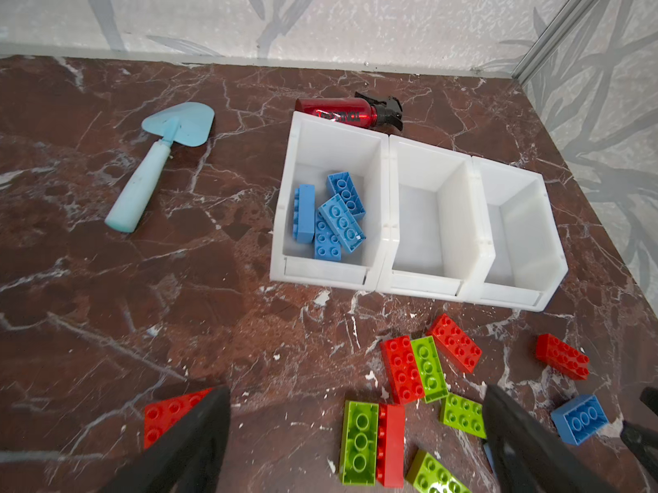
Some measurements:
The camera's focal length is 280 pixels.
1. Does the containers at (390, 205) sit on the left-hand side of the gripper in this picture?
no
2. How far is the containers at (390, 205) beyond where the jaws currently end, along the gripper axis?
about 9.3 inches
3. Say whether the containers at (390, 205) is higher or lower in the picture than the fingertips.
higher
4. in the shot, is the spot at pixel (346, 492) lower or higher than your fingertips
lower
